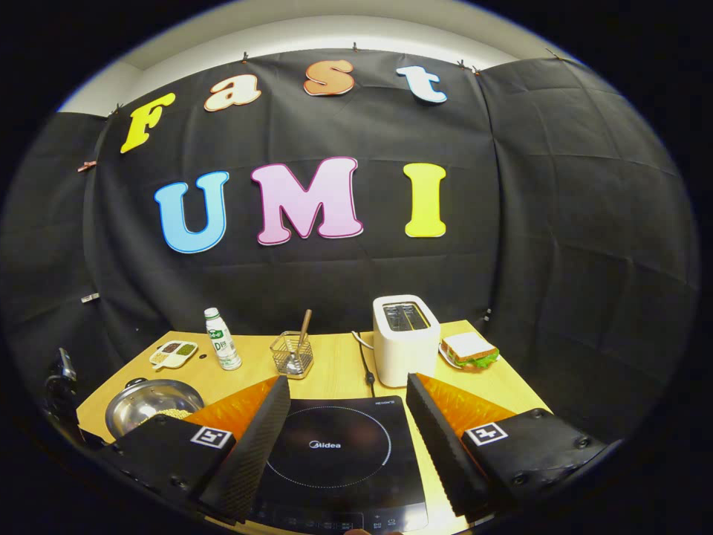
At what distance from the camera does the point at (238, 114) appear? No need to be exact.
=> roughly 64cm
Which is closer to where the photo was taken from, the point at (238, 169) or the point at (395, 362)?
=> the point at (395, 362)
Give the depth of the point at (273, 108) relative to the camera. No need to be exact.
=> roughly 67cm
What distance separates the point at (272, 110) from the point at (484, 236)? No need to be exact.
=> roughly 101cm
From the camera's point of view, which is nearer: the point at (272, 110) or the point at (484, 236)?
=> the point at (272, 110)
